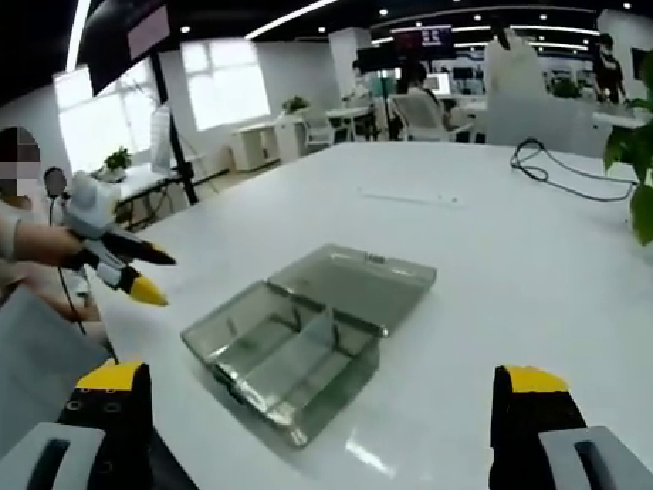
**How much larger is the depth of the spot at [410, 155] than that of the spot at [210, 283]?
Options: 42.7 inches | 20.1 inches**
20.1 inches

**How much larger is the depth of the spot at [433, 39] than that of the spot at [513, 43]?
Options: 49.2 inches | 25.9 inches | 93.7 inches**
25.9 inches

**How much larger is the depth of the spot at [247, 95] than that of the spot at [261, 185]?
Options: 300.7 inches | 80.3 inches | 581.8 inches | 155.4 inches**
155.4 inches

